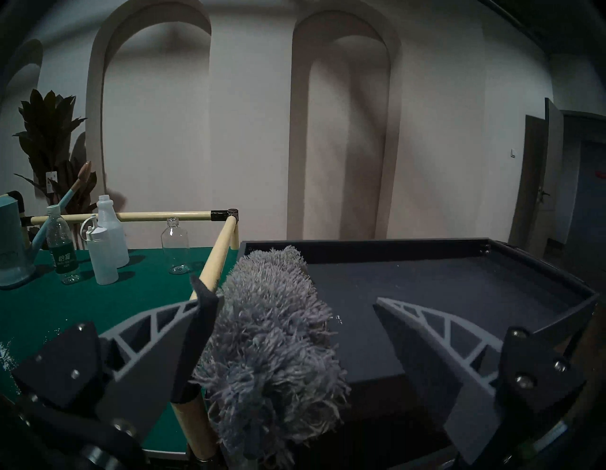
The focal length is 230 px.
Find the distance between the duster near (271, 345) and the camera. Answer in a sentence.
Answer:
The duster near (271, 345) lies at roughly 15.0 cm from the camera.
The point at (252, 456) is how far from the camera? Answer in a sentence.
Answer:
The camera is separated from the point at (252, 456) by 11.8 cm.
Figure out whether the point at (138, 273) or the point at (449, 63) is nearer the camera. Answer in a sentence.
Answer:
Comparing the point at (449, 63) with the point at (138, 273), the nearer to the camera is the point at (138, 273).
